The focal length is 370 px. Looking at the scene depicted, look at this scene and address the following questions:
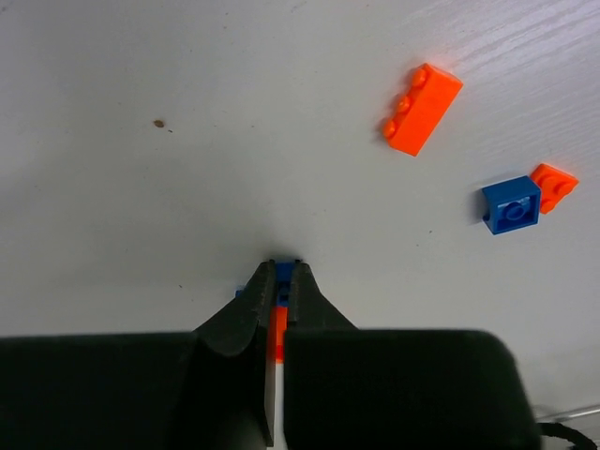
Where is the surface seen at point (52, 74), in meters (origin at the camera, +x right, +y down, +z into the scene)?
(-0.067, -0.040, 0.097)

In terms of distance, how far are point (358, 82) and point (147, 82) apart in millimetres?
58

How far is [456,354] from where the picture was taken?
0.106ft

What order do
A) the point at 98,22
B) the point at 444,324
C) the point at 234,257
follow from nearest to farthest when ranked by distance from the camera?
the point at 98,22
the point at 234,257
the point at 444,324

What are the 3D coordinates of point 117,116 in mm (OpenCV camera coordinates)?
(-54, -31, 105)

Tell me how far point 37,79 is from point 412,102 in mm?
102

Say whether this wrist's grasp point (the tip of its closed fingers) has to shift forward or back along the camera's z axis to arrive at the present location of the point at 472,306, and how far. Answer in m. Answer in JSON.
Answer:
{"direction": "forward", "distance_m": 0.023}

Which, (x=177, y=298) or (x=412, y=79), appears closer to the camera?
(x=412, y=79)

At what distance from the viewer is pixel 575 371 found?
0.22m

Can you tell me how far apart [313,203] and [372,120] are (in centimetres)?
3.5

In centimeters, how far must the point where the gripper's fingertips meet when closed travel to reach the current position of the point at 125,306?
7.4

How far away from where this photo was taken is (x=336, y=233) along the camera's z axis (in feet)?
0.46

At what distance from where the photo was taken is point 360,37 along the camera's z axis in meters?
0.10

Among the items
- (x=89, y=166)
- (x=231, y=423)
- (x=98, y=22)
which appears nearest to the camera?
(x=231, y=423)

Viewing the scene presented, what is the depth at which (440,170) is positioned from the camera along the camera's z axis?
12.3 centimetres

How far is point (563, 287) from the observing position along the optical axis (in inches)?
6.57

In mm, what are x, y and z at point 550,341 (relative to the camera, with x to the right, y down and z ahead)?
(134, 63, 196)

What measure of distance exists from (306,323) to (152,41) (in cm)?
8.0

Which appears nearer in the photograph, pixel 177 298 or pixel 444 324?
pixel 177 298

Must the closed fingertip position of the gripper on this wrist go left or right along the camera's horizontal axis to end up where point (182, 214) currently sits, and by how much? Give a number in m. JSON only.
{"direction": "left", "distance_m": 0.036}

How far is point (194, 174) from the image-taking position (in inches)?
4.69

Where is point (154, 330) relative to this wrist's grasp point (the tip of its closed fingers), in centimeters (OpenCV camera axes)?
(-6.4, 3.1, 2.3)

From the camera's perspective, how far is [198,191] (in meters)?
0.12

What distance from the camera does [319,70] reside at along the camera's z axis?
100 millimetres

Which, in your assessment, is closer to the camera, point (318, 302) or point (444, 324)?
point (318, 302)

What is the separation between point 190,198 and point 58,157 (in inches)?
1.62

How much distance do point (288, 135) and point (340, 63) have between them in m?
0.03
